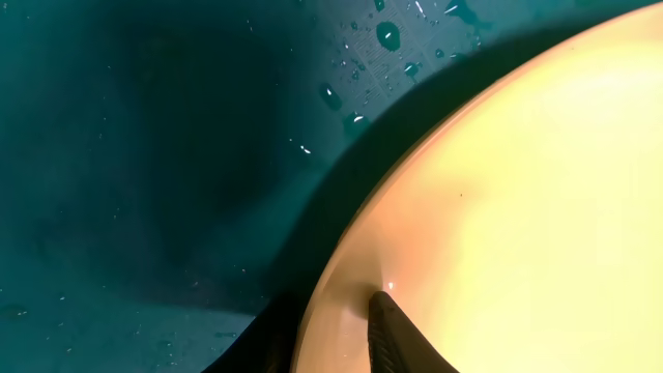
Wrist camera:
Check the distance from my fingertips to the yellow plate at pixel 505,234. [cm] Just the number. 5.7
